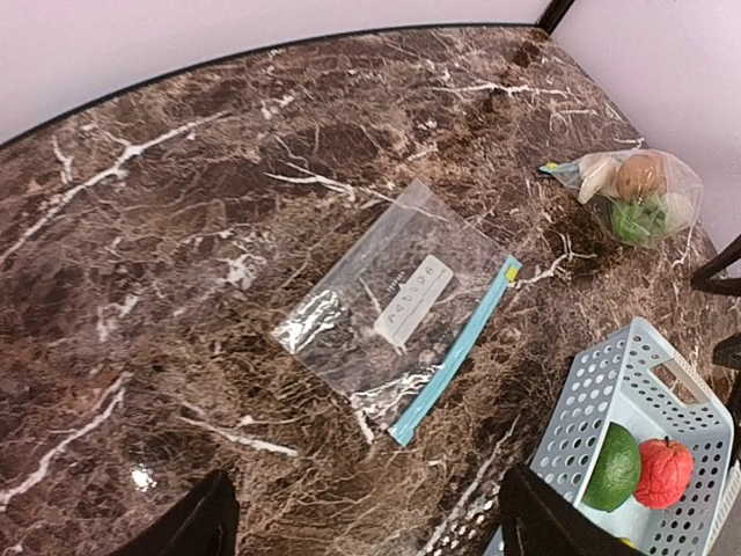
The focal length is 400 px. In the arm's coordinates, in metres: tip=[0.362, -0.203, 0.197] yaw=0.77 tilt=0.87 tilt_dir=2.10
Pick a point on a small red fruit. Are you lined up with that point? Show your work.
Small red fruit: at (667, 462)
Going straight down, the gripper lands at: (298, 463)
Gap right in the image ≈ 0.315 m
Gap up in the image ≈ -0.036 m
Image right, in the arm's axes = (cos(yaw), sin(yaw)) = (cos(0.77), sin(0.77)) = (0.718, 0.696)
Image up, in the arm's axes = (-sin(yaw), cos(yaw)) = (-0.696, 0.718)
Move = gap right × image right + gap up × image up = 0.315 × (0.718, 0.696) + (-0.036) × (-0.696, 0.718) = (0.251, 0.193) m
Target = tip + move = (0.362, -0.203) + (0.251, 0.193) = (0.613, -0.010) m
Length of the move = √(0.251² + 0.193²) = 0.317 m
Lined up (within 0.02 m)? 0.317 ≥ 0.02, so no
